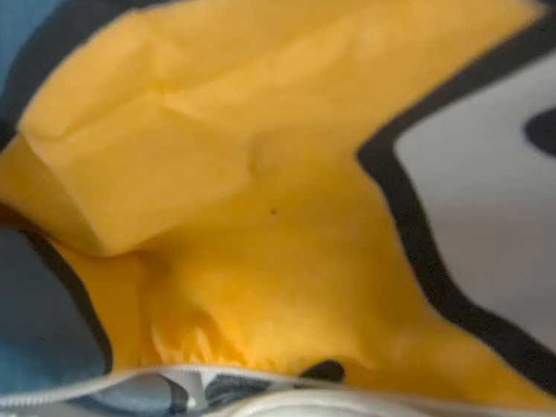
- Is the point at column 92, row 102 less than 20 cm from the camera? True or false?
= True.
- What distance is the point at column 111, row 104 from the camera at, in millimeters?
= 74
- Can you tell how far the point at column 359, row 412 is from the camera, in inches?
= 4.7
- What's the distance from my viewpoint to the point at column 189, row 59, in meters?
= 0.069
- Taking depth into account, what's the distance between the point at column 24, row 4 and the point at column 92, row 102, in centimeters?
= 1.7
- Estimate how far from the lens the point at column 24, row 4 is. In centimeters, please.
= 6.4
